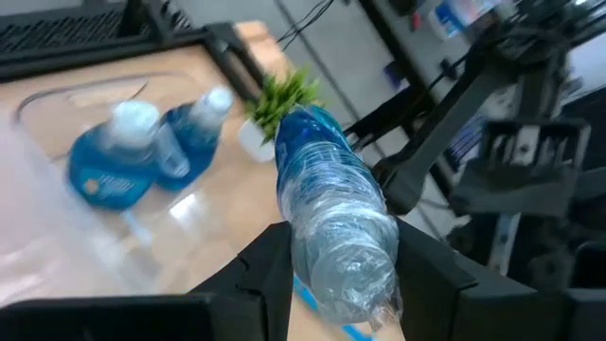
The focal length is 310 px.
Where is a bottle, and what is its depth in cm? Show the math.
Pixel: (194, 119)
Opposite edges: (171, 129), (216, 145)
Apparent size = sqrt((216 - 171)^2 + (145 - 129)^2) = 48 px
True size ≈ 4.7 cm
Distance = focal length * true size / apparent size = 310 * 4.7 / 48 = 30.4 cm
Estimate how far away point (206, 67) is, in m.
0.50
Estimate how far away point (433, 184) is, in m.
0.86
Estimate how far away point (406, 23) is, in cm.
79.8
